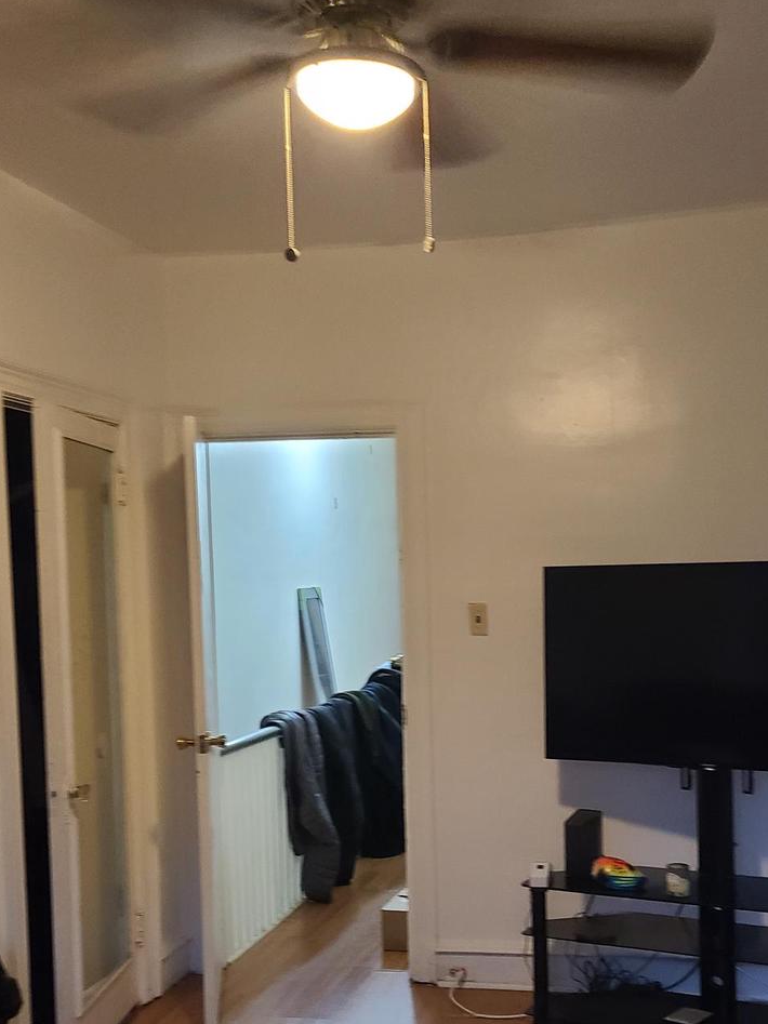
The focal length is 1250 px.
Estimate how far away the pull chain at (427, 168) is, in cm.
235.6
